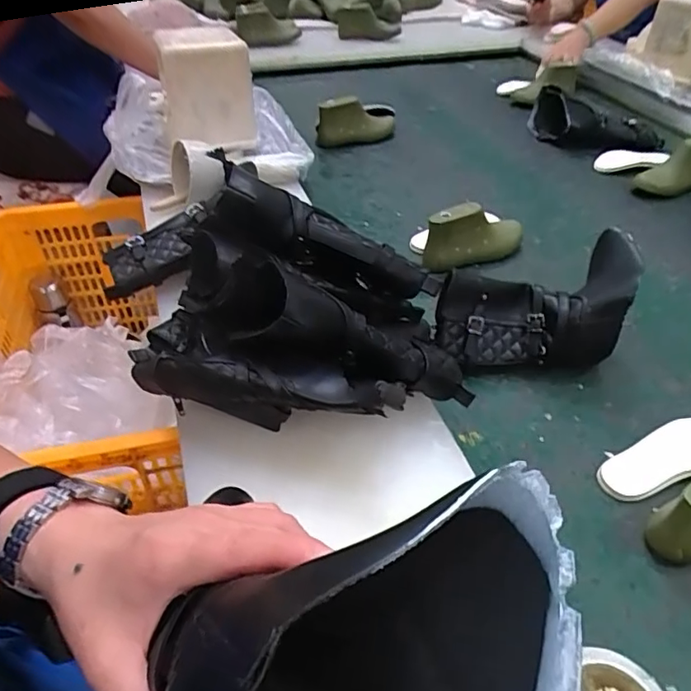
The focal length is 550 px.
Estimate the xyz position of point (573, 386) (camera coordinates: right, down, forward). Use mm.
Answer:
(265, 47, 639)

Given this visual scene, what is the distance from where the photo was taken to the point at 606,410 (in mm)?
620

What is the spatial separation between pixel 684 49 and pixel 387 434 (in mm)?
1272

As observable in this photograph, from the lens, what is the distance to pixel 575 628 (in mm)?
208

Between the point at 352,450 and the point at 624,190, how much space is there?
30.88 inches

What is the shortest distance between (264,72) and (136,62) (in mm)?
528

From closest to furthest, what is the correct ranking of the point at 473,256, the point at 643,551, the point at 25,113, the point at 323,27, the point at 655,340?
1. the point at 643,551
2. the point at 655,340
3. the point at 473,256
4. the point at 25,113
5. the point at 323,27

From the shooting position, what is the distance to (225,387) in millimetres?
461

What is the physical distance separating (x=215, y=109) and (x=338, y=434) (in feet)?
1.982

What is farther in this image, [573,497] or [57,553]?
[573,497]

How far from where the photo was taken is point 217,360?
461 mm

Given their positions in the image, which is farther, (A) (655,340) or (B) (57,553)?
(A) (655,340)

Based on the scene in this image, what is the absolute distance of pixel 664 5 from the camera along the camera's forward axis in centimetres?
124.9

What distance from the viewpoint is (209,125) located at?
0.899m

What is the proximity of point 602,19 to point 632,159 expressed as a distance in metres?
0.624

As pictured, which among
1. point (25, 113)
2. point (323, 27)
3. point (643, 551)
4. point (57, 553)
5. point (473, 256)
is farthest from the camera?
point (323, 27)

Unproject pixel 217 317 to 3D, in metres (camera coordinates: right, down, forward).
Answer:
(-0.114, -0.025, 0.490)

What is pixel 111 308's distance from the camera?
1.166 m

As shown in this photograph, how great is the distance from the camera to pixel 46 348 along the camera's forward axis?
80.5 centimetres

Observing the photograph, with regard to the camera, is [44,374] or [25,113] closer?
[44,374]

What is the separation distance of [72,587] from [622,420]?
560 mm

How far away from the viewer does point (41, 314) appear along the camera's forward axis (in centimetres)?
105.1

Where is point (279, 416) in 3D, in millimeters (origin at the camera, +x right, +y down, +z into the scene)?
(-59, 64, 493)
